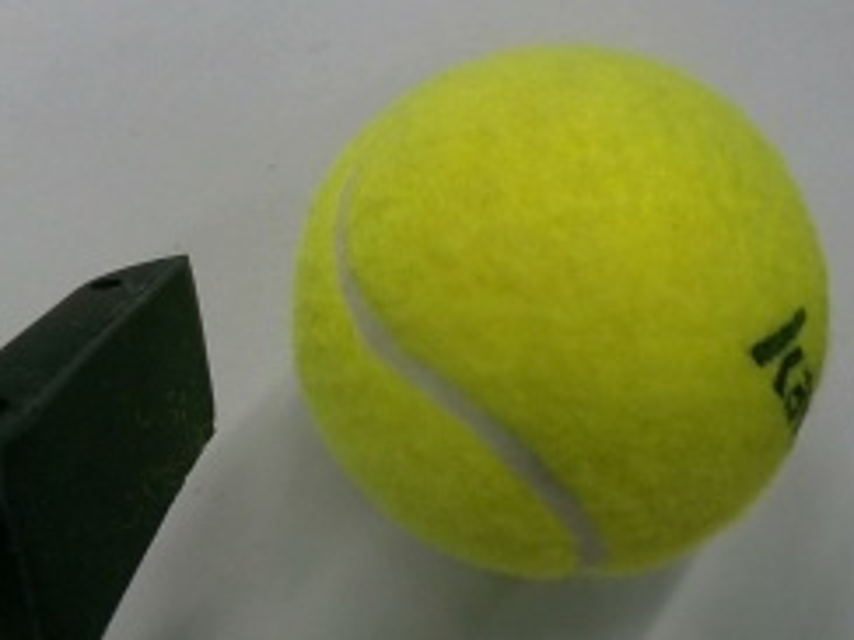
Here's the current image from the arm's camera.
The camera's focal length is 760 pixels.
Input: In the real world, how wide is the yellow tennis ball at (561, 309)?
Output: 58 mm
